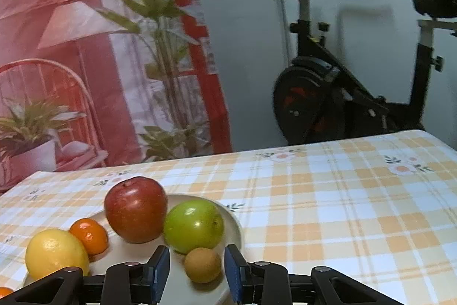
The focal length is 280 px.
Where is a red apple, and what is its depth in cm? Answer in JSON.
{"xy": [135, 214], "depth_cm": 22.8}
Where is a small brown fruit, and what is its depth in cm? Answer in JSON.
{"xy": [202, 264], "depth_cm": 18.5}
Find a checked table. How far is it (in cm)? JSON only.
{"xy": [375, 223], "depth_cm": 20.2}
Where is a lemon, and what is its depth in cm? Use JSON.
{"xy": [54, 255], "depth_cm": 19.1}
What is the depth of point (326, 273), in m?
0.084
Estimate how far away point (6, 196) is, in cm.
52.8
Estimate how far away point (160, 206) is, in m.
0.242
